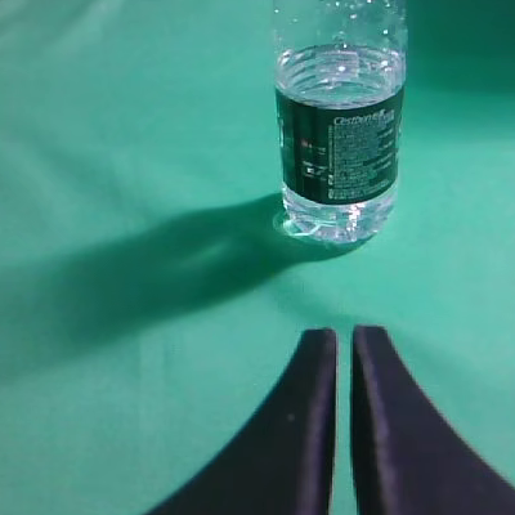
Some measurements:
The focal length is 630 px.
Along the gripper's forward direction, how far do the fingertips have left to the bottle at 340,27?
around 6.7 in
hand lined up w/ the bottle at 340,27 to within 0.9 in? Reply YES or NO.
NO
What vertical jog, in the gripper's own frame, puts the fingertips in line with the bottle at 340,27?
1.9 in up
